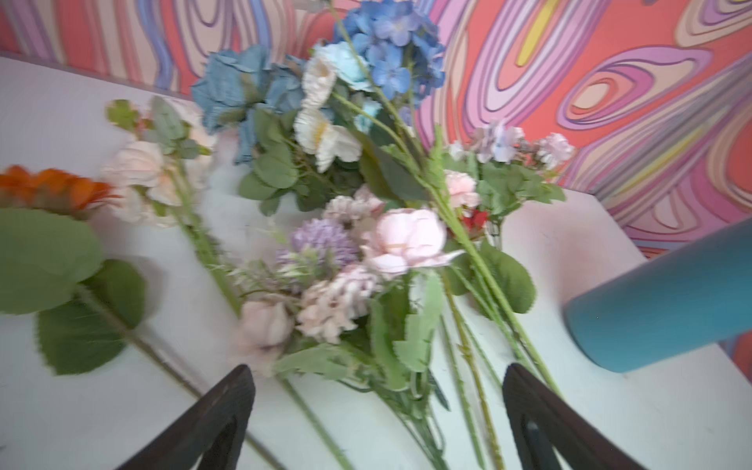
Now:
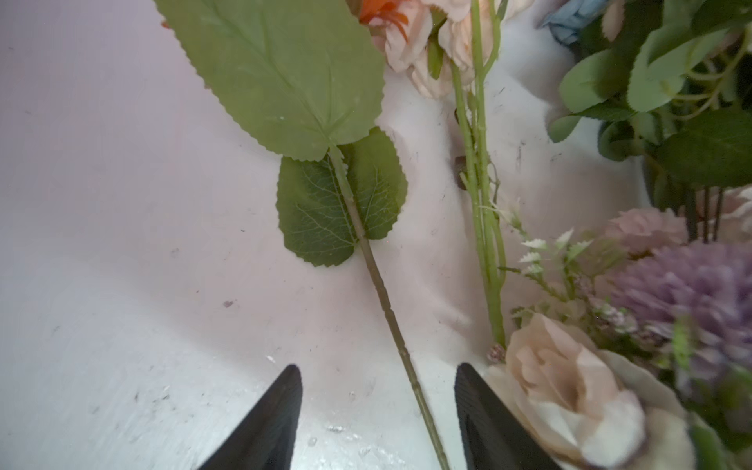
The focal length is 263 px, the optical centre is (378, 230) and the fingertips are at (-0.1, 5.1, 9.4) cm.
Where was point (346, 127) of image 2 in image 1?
[80, 269]
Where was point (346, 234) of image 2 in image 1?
[112, 336]
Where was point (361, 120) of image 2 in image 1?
[89, 261]
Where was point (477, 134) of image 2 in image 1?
[197, 233]
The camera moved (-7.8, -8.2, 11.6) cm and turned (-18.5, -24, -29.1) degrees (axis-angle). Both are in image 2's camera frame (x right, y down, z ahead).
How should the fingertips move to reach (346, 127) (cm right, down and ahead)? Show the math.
Same point in image 1: (80, 269)
Lens distortion: small
Without the rotation = (80, 269) rotated by (18.5, 24, 29.1) degrees = (275, 91)
Parallax in x = 275 − 346 = -71 px
Pixels from centre = 275 − 378 = -103 px
Depth = (focal length × move right − pixels from centre × move ahead) ÷ parallax = (263 × (-7.8) − (-103) × 11.6) ÷ (-71) = (-2051.4 − (-1194.8)) ÷ (-71) = -856.6 ÷ (-71) = 12.1 cm
Right of the camera ≈ -1.5 cm
Down from the camera ≈ -4.4 cm
From the fingertips = (right, down, depth) − fingertips = (-1.5, -4.4, 12.1) − (-0.1, 5.1, 9.4) = (-1.4, -9.5, 2.7) cm
Between the fingers? no
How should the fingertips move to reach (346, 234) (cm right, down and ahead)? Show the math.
Same point in image 1: (112, 336)
Lens distortion: small, but non-square pixels can throw off triangulation
Depth ≈ 13.9 cm
Right of the camera = (x − centre x) × depth ÷ focal length = (346 − 378) × 13.9 ÷ 263 = -1.7 cm
Down from the camera = (y − centre y) × depth ÷ focal length = (234 − 230) × 13.9 ÷ 263 = 0.2 cm
From the fingertips = (right, down, depth) − fingertips = (-1.7, 0.2, 13.9) − (-0.1, 5.1, 9.4) = (-1.6, -4.9, 4.5) cm
Between the fingers? no
